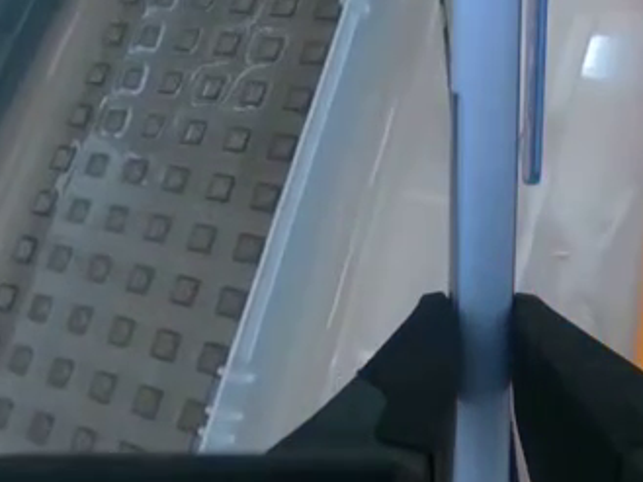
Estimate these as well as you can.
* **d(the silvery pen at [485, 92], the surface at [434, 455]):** 54 mm
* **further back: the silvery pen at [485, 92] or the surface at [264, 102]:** the surface at [264, 102]
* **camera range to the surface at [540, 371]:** 80 mm
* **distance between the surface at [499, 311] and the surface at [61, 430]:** 157 mm
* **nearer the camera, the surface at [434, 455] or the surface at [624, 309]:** the surface at [434, 455]
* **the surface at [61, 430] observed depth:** 205 mm
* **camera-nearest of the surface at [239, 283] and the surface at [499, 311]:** the surface at [499, 311]
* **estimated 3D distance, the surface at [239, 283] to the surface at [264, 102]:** 59 mm
